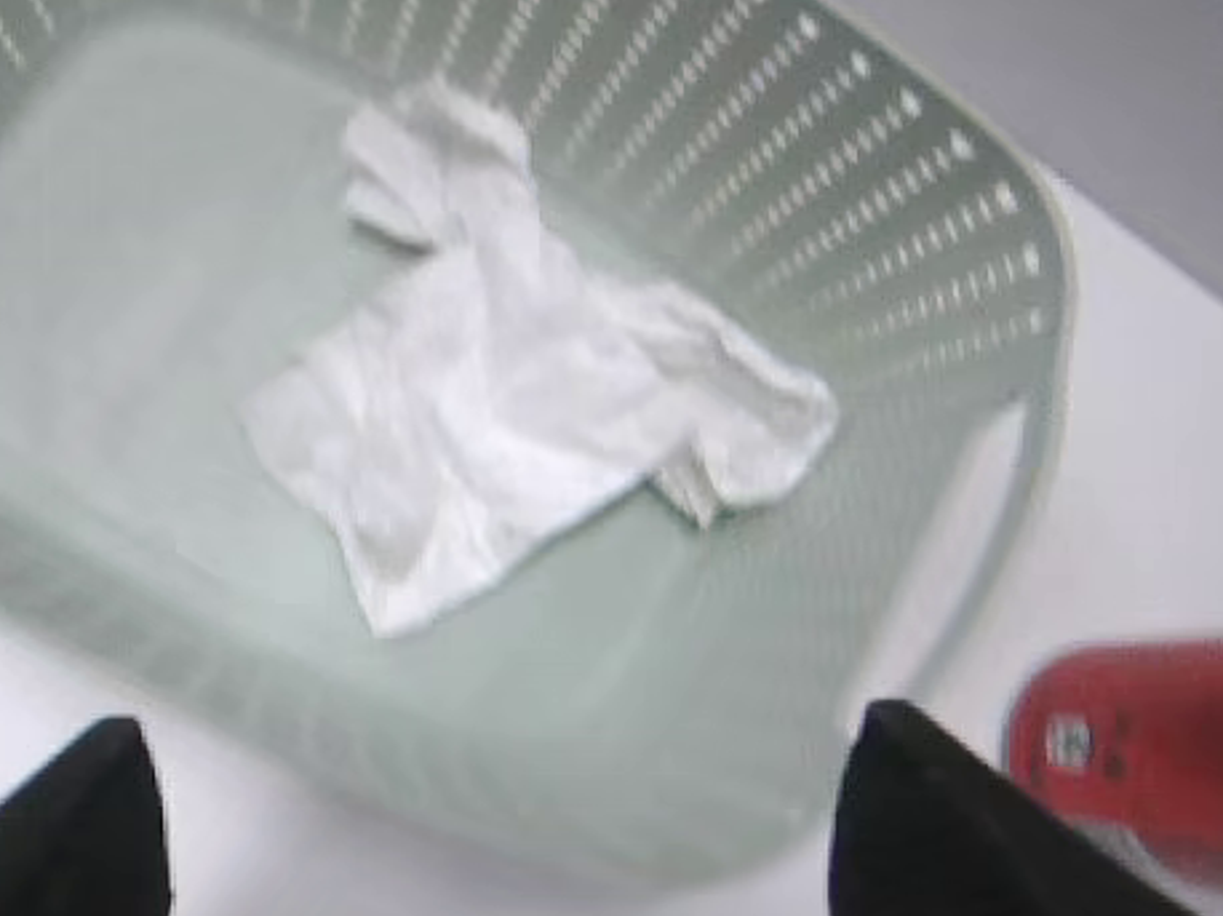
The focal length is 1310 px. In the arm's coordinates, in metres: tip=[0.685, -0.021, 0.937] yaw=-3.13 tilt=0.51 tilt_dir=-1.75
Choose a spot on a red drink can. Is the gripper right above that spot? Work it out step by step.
Red drink can: at (1213, 754)
Spot straight below the gripper: (418, 722)
Gap right in the picture ≈ 0.141 m
Gap up in the picture ≈ -0.005 m
Picture right, in the arm's axes = (cos(yaw), sin(yaw)) = (cos(-3.13), sin(-3.13)) = (-1.000, -0.012)
Picture up, in the arm's axes = (-sin(yaw), cos(yaw)) = (0.012, -1.000)
Move = gap right × picture right + gap up × picture up = 0.141 × (-1.000, -0.012) + (-0.005) × (0.012, -1.000) = (-0.141, 0.003) m
Goal = tip + move = (0.685, -0.021) + (-0.141, 0.003) = (0.544, -0.018) m
Length of the move = √((-0.141)² + 0.003²) = 0.141 m
Lined up (within 0.02 m)? 0.141 ≥ 0.02, so no
